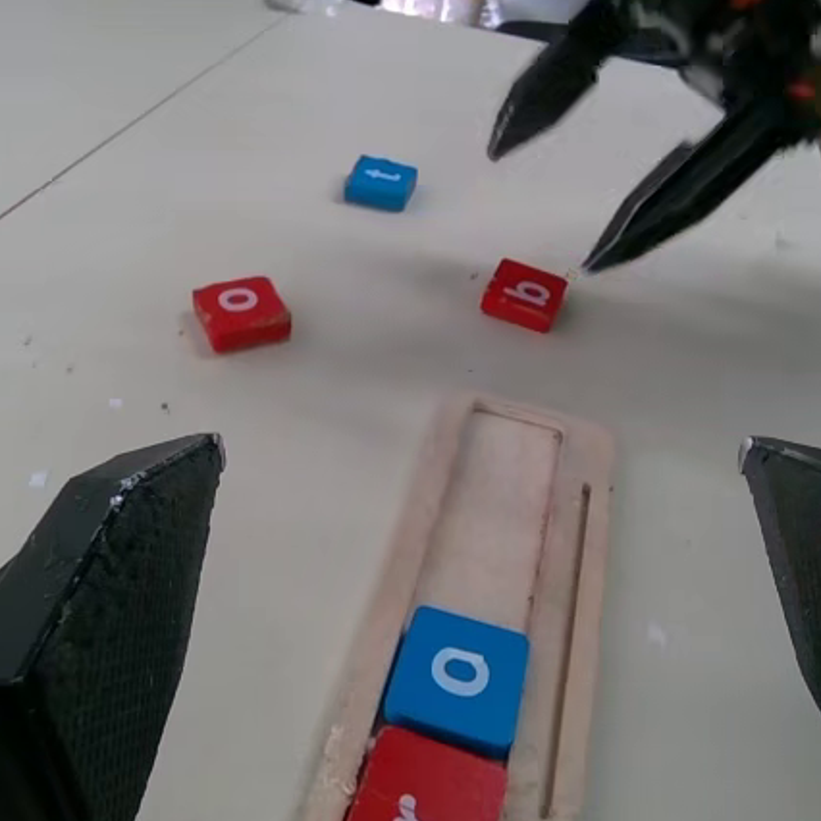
**open gripper how much for the blue block at [459, 673]?**
3 cm.

**At what distance from the camera does the blue block at [459, 673] appear?**
18 cm.

